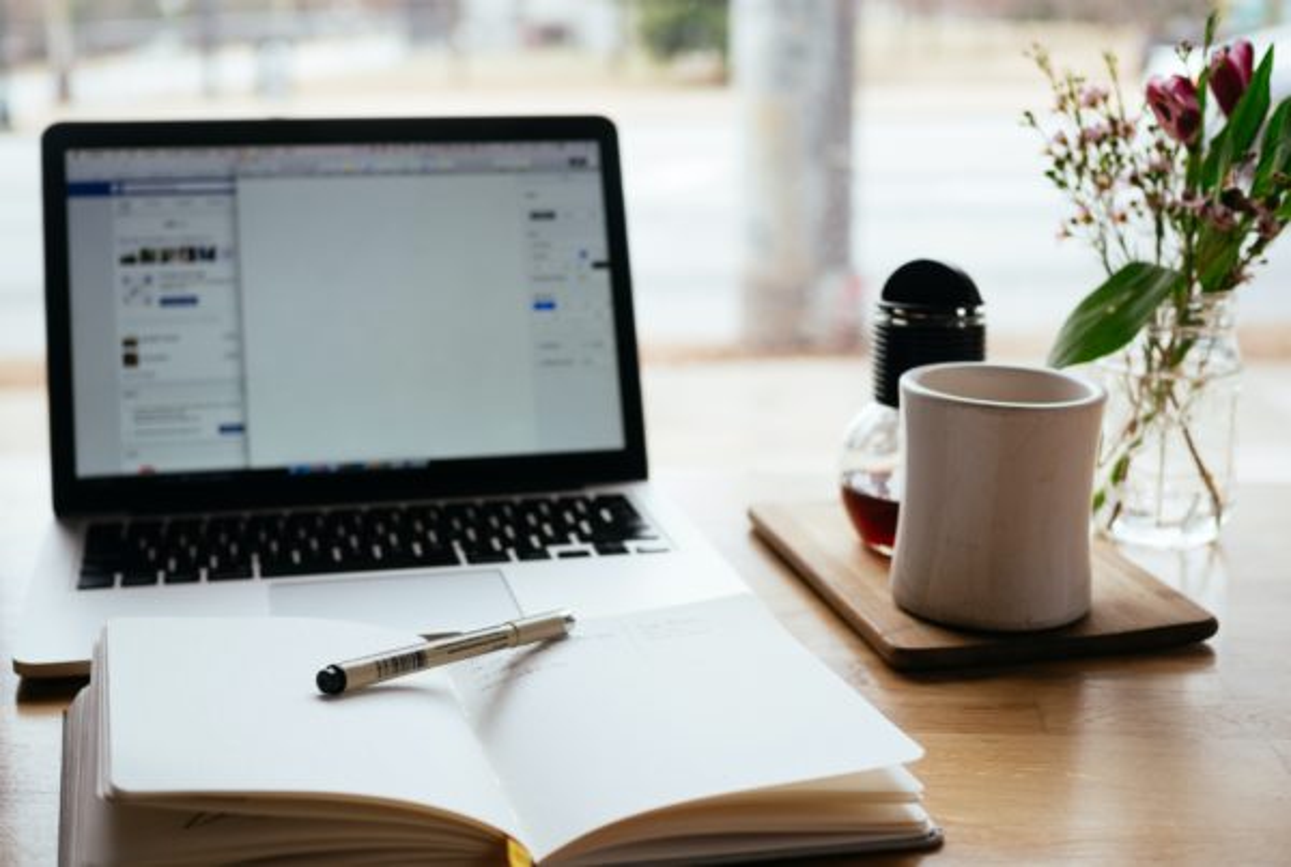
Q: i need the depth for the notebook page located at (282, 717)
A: Looks like 0.852 m.
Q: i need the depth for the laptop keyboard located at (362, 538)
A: Looks like 1.115 m.
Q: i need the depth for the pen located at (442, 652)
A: Looks like 0.920 m.
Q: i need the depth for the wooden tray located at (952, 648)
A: Looks like 0.993 m.
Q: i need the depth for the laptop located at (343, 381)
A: Looks like 1.179 m.
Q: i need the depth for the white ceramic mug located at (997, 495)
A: Looks like 0.984 m.
